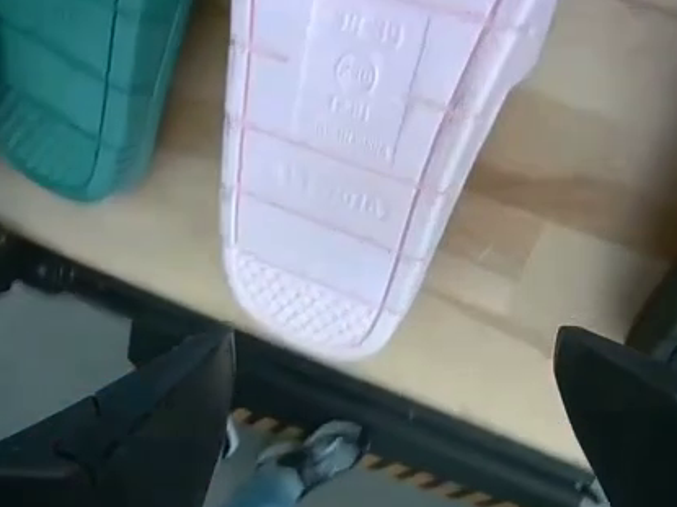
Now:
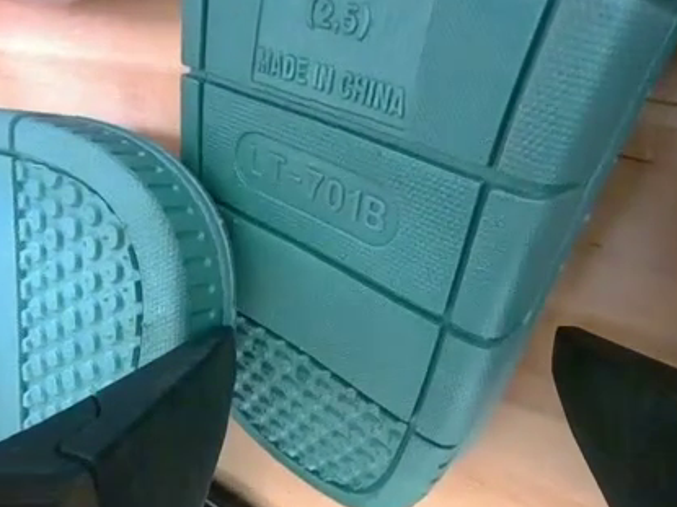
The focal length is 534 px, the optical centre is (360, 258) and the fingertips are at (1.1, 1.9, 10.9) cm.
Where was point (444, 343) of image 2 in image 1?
[108, 93]
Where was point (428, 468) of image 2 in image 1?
[110, 163]
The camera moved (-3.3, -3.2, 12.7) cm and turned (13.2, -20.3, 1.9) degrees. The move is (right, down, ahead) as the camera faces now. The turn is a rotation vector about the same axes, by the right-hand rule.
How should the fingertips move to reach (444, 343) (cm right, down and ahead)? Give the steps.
Same point in image 1: (108, 93)
Lens distortion: small
With the camera's turn undone = (108, 93) rotated by (-13.2, 20.3, -1.9) degrees = (317, 235)
Parallax in x = 317 − 444 = -127 px
Pixels from centre = 317 − 360 = -43 px
Depth = (focal length × move right − pixels from centre × move ahead) / parallax = (534 × (-3.3) − (-43) × 12.7) / (-127) = (-1762.2 − (-546.1)) / (-127) = -1216.1 / (-127) = 9.6 cm
Right of the camera = (x − centre x) × depth / focal length = (444 − 360) × 9.6 / 534 = 1.5 cm
Down from the camera = (y − centre y) × depth / focal length = (343 − 258) × 9.6 / 534 = 1.5 cm
Offset = (right, down, depth) − fingertips = (1.5, 1.5, 9.6) − (1.1, 1.9, 10.9) = (0.4, -0.4, -1.3) cm
Between the fingers? yes
